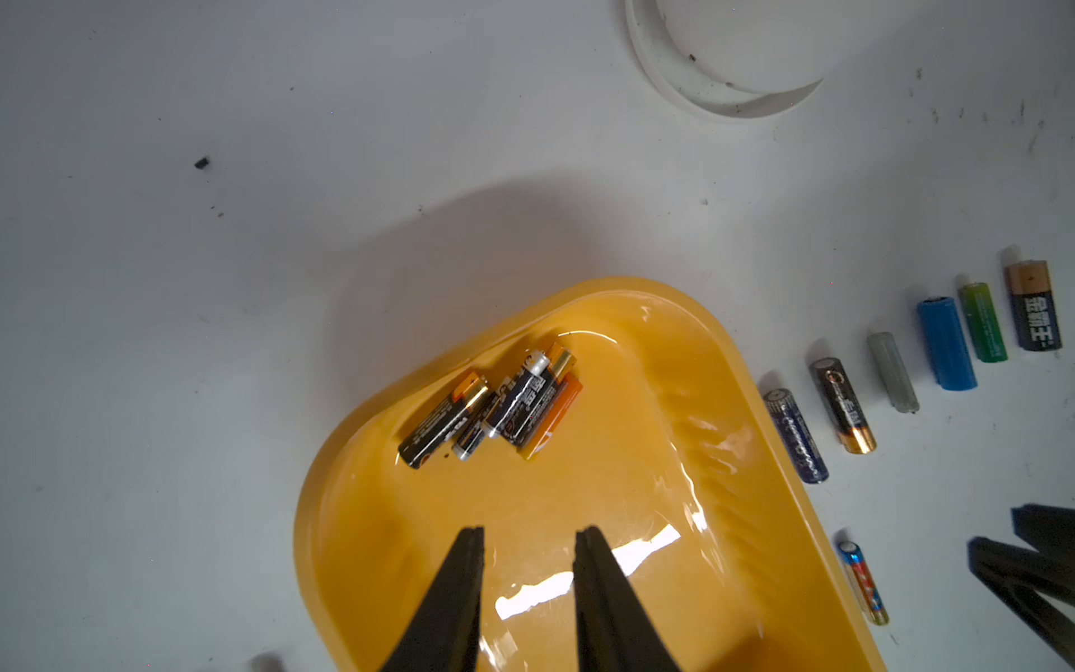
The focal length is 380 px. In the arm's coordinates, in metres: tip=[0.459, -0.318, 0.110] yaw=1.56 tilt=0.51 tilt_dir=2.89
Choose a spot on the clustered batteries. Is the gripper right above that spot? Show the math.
Clustered batteries: pixel (513, 407)
Spot straight below the gripper: (510, 448)
Gap right in the image: about 0.001 m
Gap up in the image: about 0.019 m
Image right, in the arm's axes = (cos(yaw), sin(yaw)) = (cos(1.56), sin(1.56)) = (0.011, 1.000)
Image up, in the arm's axes = (-sin(yaw), cos(yaw)) = (-1.000, 0.011)
Move = gap right * image right + gap up * image up = 0.001 * (0.011, 1.000) + 0.019 * (-1.000, 0.011) = (-0.019, 0.001) m
New position = tip + move = (0.459, -0.318) + (-0.019, 0.001) = (0.440, -0.317) m
Length of the move = sqrt((-0.019)^2 + 0.001^2) = 0.019 m
Lined up (within 0.02 m)? 0.019 < 0.02, so yes
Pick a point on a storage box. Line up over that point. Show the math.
Storage box: pixel (582, 483)
Spot straight below the gripper: (510, 448)
Gap right in the image: about 0.037 m
Gap up in the image: about -0.021 m
Image right, in the arm's axes = (cos(yaw), sin(yaw)) = (cos(1.56), sin(1.56)) = (0.011, 1.000)
Image up, in the arm's axes = (-sin(yaw), cos(yaw)) = (-1.000, 0.011)
Move = gap right * image right + gap up * image up = 0.037 * (0.011, 1.000) + (-0.021) * (-1.000, 0.011) = (0.021, 0.037) m
New position = tip + move = (0.459, -0.318) + (0.021, 0.037) = (0.480, -0.281) m
Length of the move = sqrt(0.021^2 + 0.037^2) = 0.043 m
Lined up to begin with (within 0.02 m)? 0.043 >= 0.02, so no
